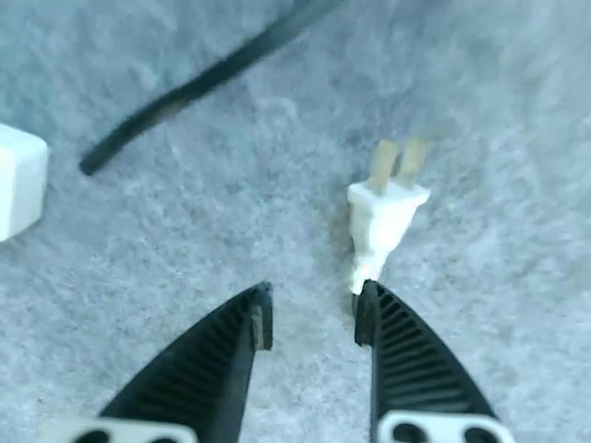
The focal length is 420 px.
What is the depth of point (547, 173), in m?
0.131
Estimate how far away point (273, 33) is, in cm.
11.3
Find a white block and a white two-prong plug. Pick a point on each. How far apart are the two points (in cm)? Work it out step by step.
White block: at (17, 194), depth: about 11.8 cm
White two-prong plug: at (387, 217), depth: about 12.8 cm
Offset across the image: about 10.7 cm
Depth offset = 12.8 - 11.8 = 1.0 cm
Total distance = sqrt(offset across the image^2 + depth offset^2) = sqrt(10.7^2 + 1.0^2) = 10.7 cm
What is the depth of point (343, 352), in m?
0.161
